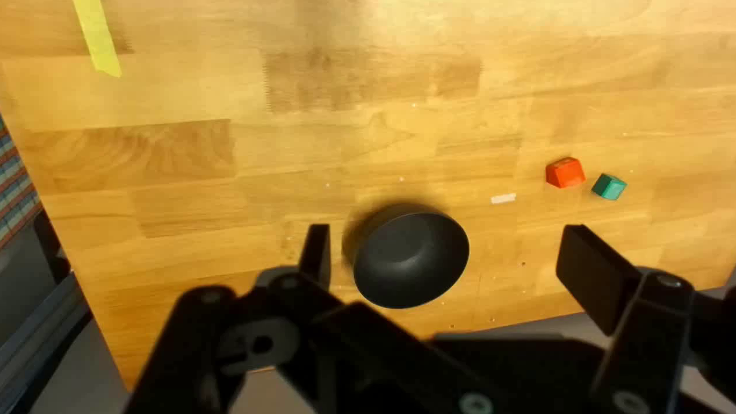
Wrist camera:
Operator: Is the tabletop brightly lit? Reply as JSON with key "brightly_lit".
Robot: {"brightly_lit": true}
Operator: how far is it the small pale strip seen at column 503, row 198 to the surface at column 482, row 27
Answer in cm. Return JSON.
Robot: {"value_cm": 24.9}
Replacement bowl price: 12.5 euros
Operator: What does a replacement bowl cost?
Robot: A replacement bowl costs 12.5 euros.
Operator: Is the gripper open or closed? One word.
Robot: Open
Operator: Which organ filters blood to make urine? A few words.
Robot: The kidneys
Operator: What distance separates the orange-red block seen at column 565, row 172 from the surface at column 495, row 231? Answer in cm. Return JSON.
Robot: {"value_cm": 13.4}
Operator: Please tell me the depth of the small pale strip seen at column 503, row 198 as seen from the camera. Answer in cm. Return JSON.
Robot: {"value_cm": 64.0}
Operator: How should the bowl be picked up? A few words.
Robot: Grip it gently by the rim
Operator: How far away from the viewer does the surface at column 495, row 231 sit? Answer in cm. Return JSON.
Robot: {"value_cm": 66.7}
